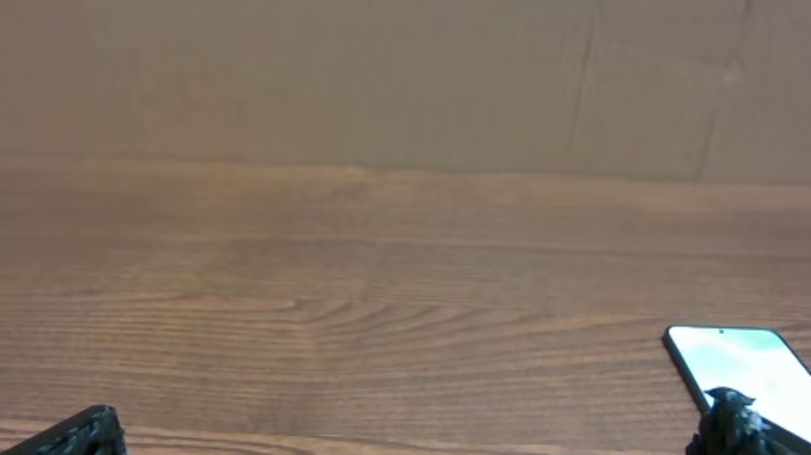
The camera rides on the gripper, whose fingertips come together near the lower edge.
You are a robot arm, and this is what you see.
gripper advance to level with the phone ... 207 mm
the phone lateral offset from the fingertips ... 217 mm to the right
